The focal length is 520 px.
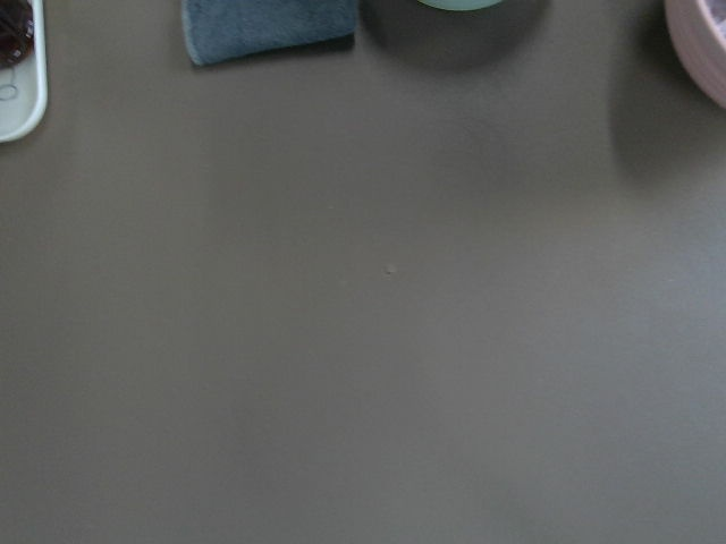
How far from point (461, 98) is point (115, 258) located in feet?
0.930

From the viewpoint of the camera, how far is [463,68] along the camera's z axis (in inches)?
14.67

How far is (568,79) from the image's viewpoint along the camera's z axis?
363 mm

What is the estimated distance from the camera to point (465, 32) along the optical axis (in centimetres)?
37.3

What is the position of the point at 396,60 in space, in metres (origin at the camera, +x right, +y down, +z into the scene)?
(0.023, -0.152, 0.379)

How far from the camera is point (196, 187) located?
39.3 cm

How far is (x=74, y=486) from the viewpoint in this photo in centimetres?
39.6

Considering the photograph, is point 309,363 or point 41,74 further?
point 41,74

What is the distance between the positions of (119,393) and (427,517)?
0.243 meters

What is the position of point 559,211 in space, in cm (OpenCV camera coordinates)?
(13.4, -4.1, 36.1)

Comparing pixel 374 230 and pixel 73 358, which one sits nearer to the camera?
pixel 374 230

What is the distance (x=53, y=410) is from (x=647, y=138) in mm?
475

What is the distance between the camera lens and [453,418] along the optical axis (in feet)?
1.195

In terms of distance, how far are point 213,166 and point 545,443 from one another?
30.8 cm

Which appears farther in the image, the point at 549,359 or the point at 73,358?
the point at 73,358

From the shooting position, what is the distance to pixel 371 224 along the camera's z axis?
1.236 feet

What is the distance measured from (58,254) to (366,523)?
0.307m

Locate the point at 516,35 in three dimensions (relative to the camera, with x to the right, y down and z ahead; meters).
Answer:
(0.107, -0.165, 0.369)

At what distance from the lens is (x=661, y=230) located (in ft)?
1.154

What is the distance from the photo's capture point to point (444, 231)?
370 millimetres

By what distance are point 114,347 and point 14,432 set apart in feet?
0.348
